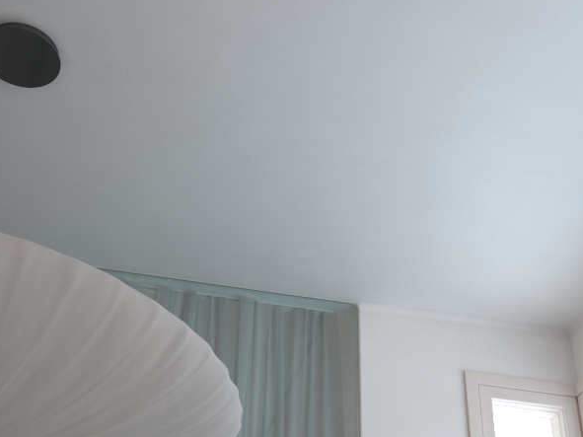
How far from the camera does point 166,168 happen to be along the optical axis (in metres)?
3.08

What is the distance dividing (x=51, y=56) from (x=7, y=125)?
41cm

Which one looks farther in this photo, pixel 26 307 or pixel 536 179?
pixel 536 179

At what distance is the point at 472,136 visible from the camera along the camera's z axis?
2931 mm

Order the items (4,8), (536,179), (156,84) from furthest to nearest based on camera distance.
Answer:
1. (536,179)
2. (156,84)
3. (4,8)

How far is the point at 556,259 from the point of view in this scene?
347 centimetres

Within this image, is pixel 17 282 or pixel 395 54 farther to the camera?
pixel 395 54

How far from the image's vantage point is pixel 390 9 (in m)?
2.53

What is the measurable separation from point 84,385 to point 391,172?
67.7 inches

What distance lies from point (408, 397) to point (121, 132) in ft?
5.20

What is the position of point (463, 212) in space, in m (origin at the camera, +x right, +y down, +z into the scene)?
(0.62, -0.02, 3.25)

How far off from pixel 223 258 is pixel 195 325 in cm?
30

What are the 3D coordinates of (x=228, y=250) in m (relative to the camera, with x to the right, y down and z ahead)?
(-0.25, 0.13, 3.47)

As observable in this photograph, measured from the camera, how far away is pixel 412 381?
11.8 ft

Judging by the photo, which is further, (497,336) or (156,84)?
(497,336)

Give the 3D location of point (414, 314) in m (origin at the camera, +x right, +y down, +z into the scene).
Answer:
(0.53, 0.42, 3.80)

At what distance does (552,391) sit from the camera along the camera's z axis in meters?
3.71

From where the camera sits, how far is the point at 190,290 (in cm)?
363

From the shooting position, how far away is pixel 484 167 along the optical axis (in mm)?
3049

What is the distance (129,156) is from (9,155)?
430mm

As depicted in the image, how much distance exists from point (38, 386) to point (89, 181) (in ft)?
5.46

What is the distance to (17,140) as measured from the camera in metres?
2.99

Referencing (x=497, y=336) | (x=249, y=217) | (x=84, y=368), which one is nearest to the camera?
(x=84, y=368)
